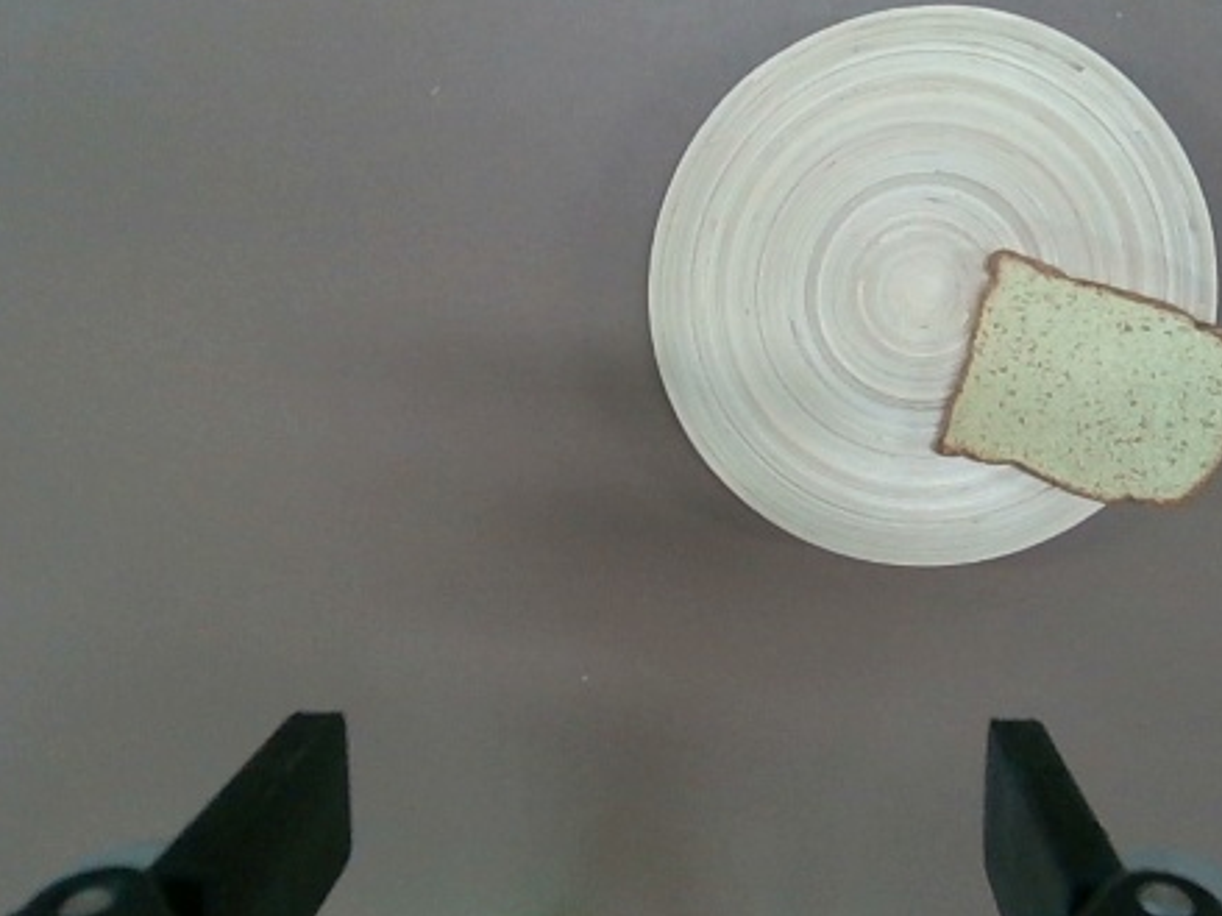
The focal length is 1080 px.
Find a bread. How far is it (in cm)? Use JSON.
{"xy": [1106, 391], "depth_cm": 55.8}
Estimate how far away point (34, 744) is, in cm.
68.5
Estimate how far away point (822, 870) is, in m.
0.672
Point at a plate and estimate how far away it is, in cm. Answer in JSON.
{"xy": [914, 140], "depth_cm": 57.2}
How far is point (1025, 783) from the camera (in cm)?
12.9
